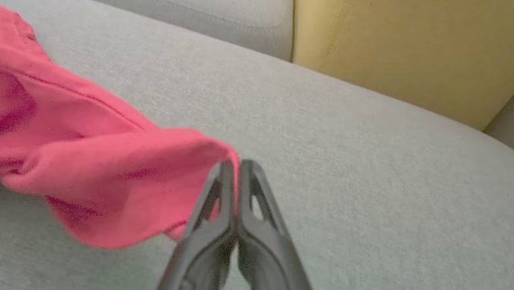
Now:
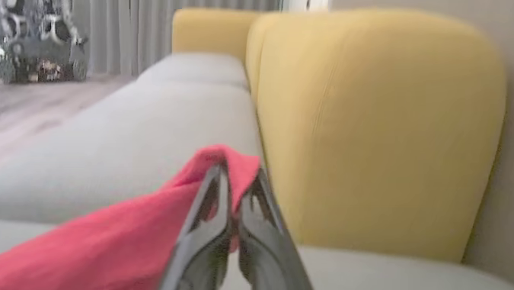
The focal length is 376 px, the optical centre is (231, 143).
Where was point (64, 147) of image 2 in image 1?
out of view
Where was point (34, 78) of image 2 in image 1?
out of view
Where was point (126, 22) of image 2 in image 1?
out of view
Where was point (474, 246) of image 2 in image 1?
[498, 122]
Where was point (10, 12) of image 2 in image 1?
out of view
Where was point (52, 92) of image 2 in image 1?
out of view
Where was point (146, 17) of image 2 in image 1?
out of view
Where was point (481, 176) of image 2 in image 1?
out of view
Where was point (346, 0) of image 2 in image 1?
out of view
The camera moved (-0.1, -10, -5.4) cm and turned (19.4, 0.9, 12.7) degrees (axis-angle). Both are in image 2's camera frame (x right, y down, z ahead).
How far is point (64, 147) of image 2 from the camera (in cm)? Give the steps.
Match in image 1: out of view, so can't triangulate
Depth ≈ 81.6 cm
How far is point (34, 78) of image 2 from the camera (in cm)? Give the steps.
Match in image 1: out of view, so can't triangulate
Depth ≈ 316.4 cm
